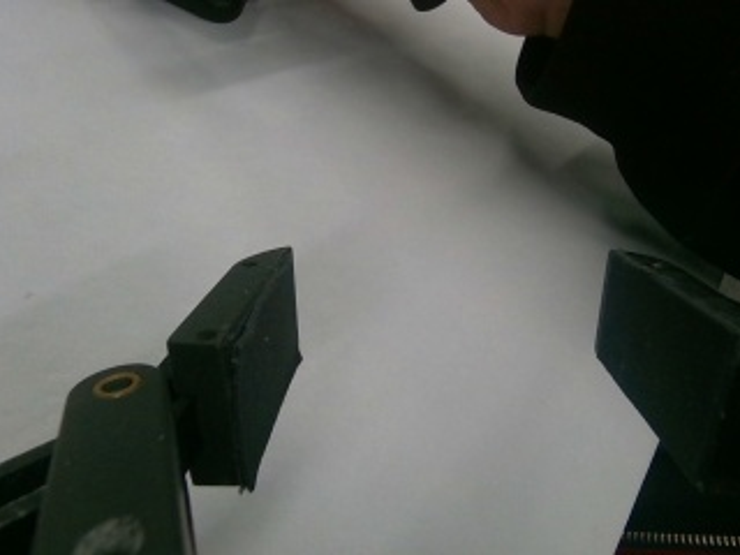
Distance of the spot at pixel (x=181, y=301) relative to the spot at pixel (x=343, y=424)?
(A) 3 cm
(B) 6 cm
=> (B)
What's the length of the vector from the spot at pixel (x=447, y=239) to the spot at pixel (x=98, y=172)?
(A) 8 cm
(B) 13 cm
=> (B)
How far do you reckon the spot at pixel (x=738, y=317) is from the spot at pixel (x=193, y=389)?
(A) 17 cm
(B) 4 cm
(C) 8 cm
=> (C)
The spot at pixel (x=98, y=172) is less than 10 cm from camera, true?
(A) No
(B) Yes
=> (A)
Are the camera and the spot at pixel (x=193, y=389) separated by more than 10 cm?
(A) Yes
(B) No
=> (B)
